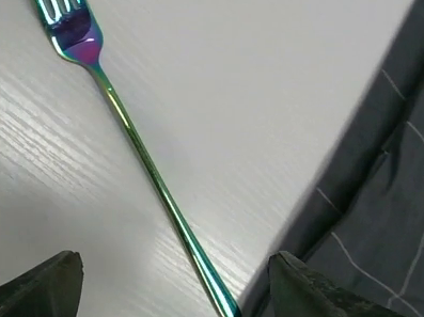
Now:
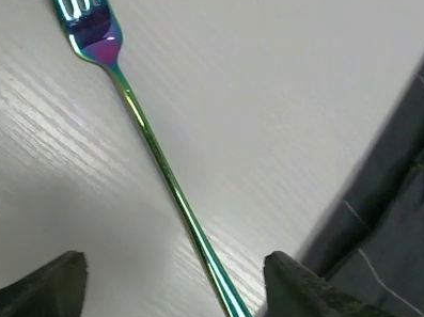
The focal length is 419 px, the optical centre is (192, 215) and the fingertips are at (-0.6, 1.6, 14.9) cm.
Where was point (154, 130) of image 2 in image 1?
[136, 125]
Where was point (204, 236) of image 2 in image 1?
[187, 225]
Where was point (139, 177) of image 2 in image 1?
[122, 170]
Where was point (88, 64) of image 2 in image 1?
[70, 64]
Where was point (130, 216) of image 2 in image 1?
[115, 208]
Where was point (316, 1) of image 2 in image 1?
[285, 1]
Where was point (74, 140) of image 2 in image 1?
[59, 136]
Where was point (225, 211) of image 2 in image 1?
[206, 200]
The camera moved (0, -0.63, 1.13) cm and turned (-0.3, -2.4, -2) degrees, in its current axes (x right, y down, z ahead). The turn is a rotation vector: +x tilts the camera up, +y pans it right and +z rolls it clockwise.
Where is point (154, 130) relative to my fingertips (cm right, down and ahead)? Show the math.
Same point in image 1: (136, 125)
Lens distortion: small
Without the rotation = (136, 125) rotated by (0.3, 2.4, 2) degrees = (157, 122)
Parallax in y = 122 - 130 = -8 px, too small to triangulate
Depth ≈ 19.2 cm
Right of the camera = (x - centre x) · depth / focal length = (154 - 192) · 19.2 / 419 = -1.7 cm
Down from the camera = (y - centre y) · depth / focal length = (130 - 215) · 19.2 / 419 = -3.9 cm
From the fingertips = (right, down, depth) - fingertips = (-1.7, -3.9, 19.2) - (-0.6, 1.6, 14.9) = (-1.1, -5.5, 4.3) cm
Is that point where the fingertips would close? no
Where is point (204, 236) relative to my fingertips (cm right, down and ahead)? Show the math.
Same point in image 1: (187, 225)
Lens distortion: small
Without the rotation = (187, 225) rotated by (0.3, 2.4, 2) degrees = (204, 223)
Parallax in y = 223 - 236 = -13 px
Pixels from centre = 223 - 215 = 8 px
Depth = (focal length · move down - pixels from centre · move ahead) / parallax = (419 · (-0.63) - 8 · 1.13) / (-13) = (-263.97 - 9.04) / (-13) = -273.01 / (-13) = 21.0 cm
Right of the camera = (x - centre x) · depth / focal length = (204 - 192) · 21.0 / 419 = 0.6 cm
Down from the camera = (y - centre y) · depth / focal length = (236 - 215) · 21.0 / 419 = 1.1 cm
From the fingertips = (right, down, depth) - fingertips = (0.6, 1.1, 21.0) - (-0.6, 1.6, 14.9) = (1.2, -0.5, 6.1) cm
Is that point where the fingertips would close? no
